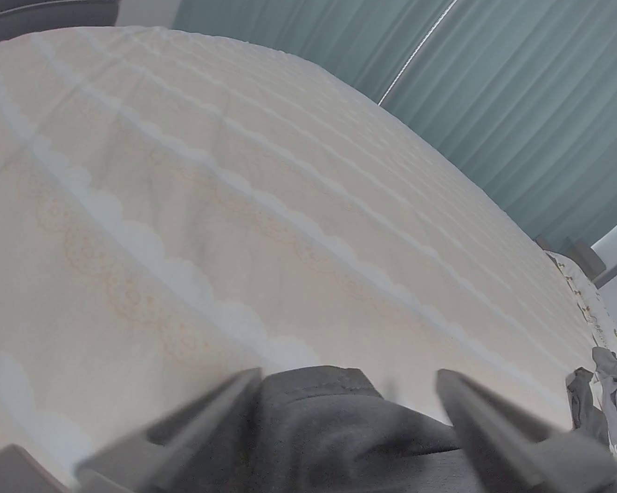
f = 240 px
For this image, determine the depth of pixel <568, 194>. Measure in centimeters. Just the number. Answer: 95.2
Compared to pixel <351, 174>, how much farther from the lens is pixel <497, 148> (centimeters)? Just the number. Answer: 78.2
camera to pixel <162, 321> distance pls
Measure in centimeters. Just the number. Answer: 8.6
